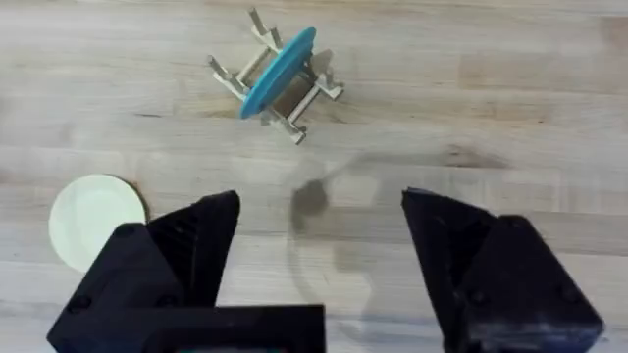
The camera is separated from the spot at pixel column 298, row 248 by 41.2 centimetres.
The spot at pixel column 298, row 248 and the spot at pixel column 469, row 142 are 23.0 centimetres apart.
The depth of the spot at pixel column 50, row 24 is 44.2 centimetres.
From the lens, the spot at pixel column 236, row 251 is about 41.5 centimetres away.
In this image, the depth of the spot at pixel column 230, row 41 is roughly 43.0 centimetres.
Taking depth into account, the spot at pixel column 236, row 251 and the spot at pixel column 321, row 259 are 9.8 centimetres apart.
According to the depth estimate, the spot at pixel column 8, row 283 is 42.4 centimetres from the camera.
